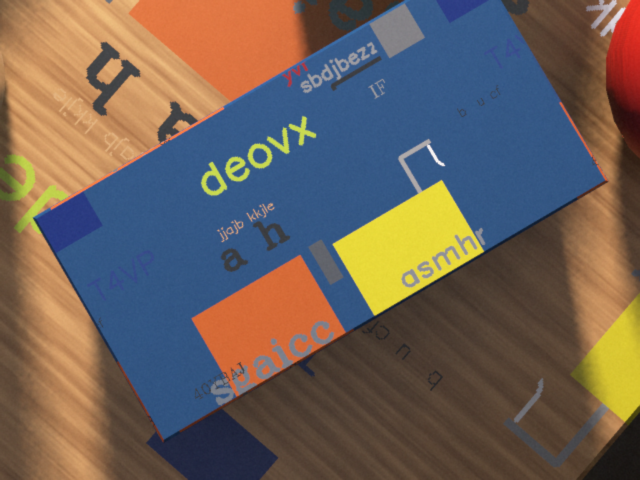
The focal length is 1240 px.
Q: Is the box at (317,203) less than 10 centimeters from the camera?
A: No
Q: Is the point at (500,375) less than 20 centimeters from the camera?
A: No
Q: Is the point at (325,38) less than 17 centimeters from the camera?
A: No
Q: Is the point at (48,227) less than 10 centimeters from the camera?
A: No
